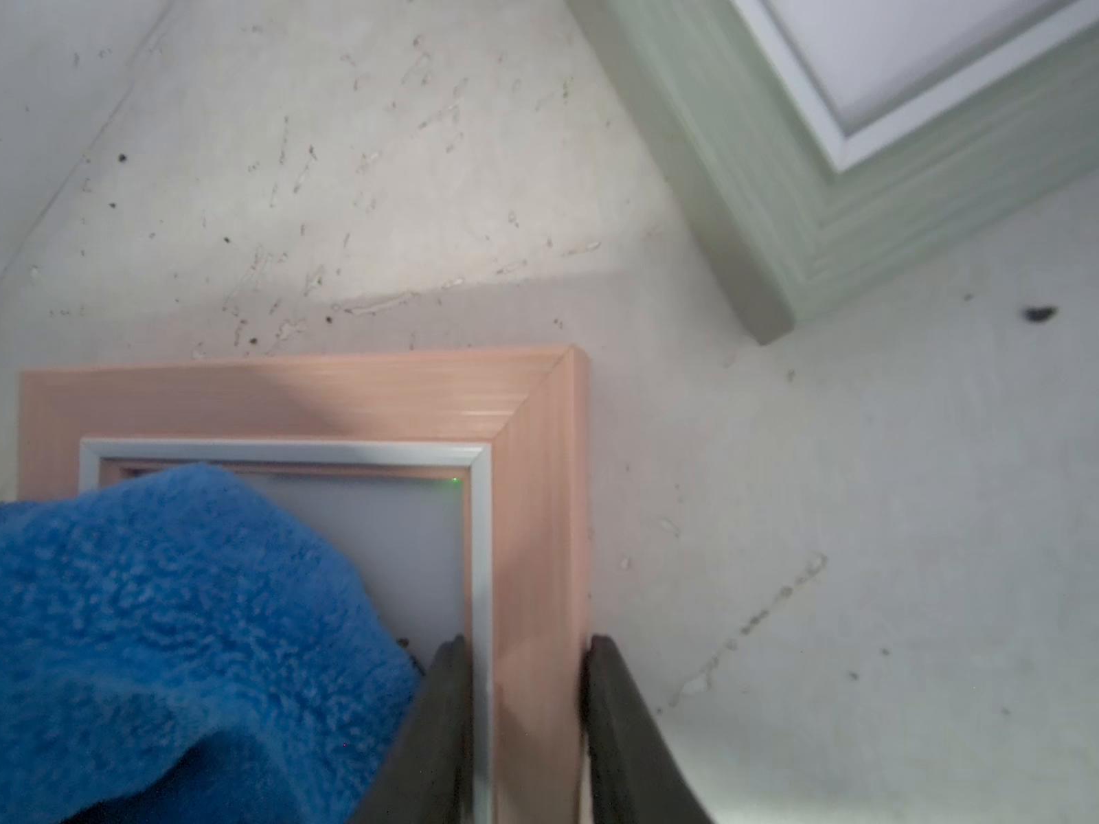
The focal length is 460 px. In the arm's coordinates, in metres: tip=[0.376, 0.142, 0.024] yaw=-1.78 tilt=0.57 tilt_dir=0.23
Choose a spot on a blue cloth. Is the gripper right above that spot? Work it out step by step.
Blue cloth: at (134, 647)
Going straight down, the gripper lands at: (525, 671)
Error right in the image ≈ -0.061 m
Error up in the image ≈ 0.011 m
Image right, in the arm's axes = (cos(yaw), sin(yaw)) = (cos(-1.78), sin(-1.78)) = (-0.208, -0.978)
Image up, in the arm's axes = (-sin(yaw), cos(yaw)) = (0.978, -0.208)
Move = error right × image right + error up × image up = -0.061 × (-0.208, -0.978) + 0.011 × (0.978, -0.208) = (0.023, 0.057) m
New position = tip + move = (0.376, 0.142) + (0.023, 0.057) = (0.399, 0.199) m
Distance to move = √(0.023² + 0.057²) = 0.061 m
Lined up (within 0.02 m)? 0.061 ≥ 0.02, so no
